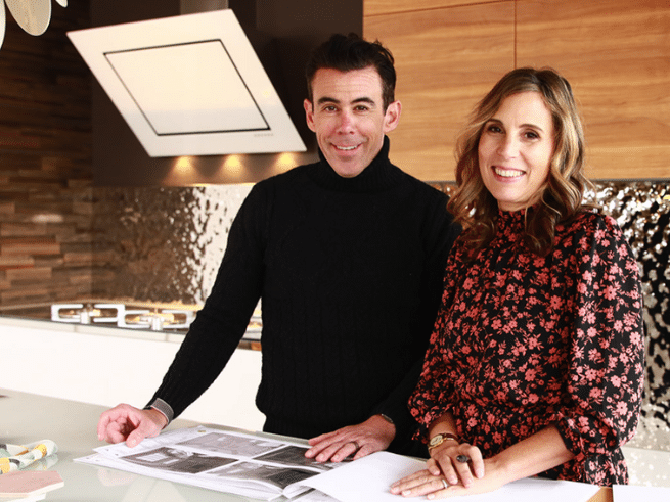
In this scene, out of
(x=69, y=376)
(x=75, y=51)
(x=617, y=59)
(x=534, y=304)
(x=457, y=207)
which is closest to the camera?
(x=534, y=304)

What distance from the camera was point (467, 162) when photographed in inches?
52.5

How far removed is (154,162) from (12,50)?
863 mm

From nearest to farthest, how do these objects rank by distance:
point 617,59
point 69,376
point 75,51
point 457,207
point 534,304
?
point 534,304
point 457,207
point 617,59
point 69,376
point 75,51

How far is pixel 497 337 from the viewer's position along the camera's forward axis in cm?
115

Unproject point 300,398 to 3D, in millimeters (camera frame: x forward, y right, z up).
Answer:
(1572, -71, -302)

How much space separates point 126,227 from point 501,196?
2.87 m

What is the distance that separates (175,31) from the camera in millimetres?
2948

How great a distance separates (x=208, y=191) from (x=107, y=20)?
96 cm

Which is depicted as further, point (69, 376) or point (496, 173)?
point (69, 376)

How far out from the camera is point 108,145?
3.71 meters

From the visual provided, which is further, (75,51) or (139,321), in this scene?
(75,51)

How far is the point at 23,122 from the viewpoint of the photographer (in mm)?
3672

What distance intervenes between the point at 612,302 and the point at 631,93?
147 centimetres

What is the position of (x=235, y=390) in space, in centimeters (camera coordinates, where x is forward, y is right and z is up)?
(275, -36, -50)

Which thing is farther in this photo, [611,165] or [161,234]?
[161,234]

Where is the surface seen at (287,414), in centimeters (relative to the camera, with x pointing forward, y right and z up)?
(158, -10, -34)

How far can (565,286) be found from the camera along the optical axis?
113 centimetres

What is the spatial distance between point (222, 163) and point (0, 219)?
1133 millimetres

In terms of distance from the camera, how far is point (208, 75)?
9.98 feet

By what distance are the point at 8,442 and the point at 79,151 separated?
2819mm

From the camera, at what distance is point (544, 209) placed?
118 cm

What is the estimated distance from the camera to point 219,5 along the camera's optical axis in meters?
3.02
